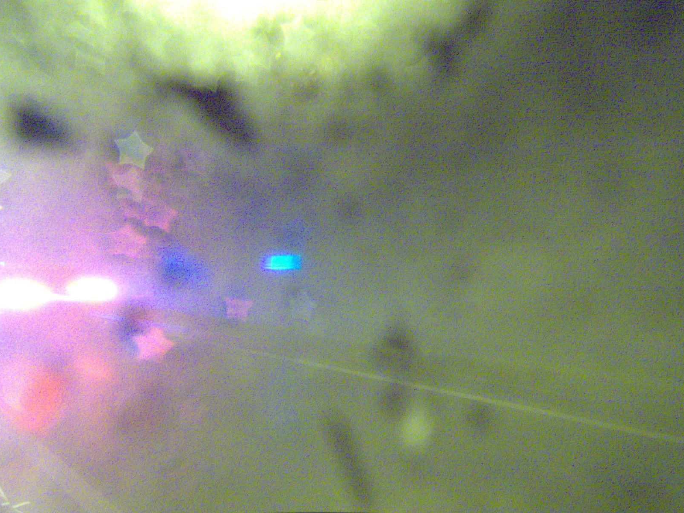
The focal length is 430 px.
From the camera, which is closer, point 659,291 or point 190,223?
point 659,291

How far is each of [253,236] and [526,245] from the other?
584cm

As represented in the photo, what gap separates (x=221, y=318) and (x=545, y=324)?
7014mm

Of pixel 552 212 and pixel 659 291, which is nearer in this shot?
pixel 659 291

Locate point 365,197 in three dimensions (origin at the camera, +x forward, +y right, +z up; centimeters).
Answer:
(753, 40, 101)

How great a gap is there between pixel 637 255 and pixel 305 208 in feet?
18.0

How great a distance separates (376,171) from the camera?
24.3ft

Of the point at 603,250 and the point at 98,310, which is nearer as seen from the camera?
the point at 603,250

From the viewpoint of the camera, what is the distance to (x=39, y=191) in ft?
57.7

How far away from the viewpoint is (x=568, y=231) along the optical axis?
562cm

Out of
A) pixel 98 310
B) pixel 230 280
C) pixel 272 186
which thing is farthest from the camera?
pixel 230 280

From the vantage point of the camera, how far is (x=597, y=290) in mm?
5369

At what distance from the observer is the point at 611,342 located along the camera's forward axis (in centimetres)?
520

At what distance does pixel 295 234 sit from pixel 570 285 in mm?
5079

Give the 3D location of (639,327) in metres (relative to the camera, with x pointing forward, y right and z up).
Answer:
(5.07, 3.42, -0.79)

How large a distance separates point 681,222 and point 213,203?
8922 mm

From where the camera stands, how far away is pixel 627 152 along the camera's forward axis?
17.1ft

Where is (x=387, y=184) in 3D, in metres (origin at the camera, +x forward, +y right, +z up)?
(7.27, 0.76, 1.20)

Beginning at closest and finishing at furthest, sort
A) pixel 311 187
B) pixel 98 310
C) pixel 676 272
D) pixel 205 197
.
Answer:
pixel 676 272 → pixel 98 310 → pixel 311 187 → pixel 205 197

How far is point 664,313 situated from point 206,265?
9.15 metres

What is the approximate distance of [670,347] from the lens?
4850 mm

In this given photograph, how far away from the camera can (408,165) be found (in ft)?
22.9

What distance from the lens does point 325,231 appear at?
322 inches
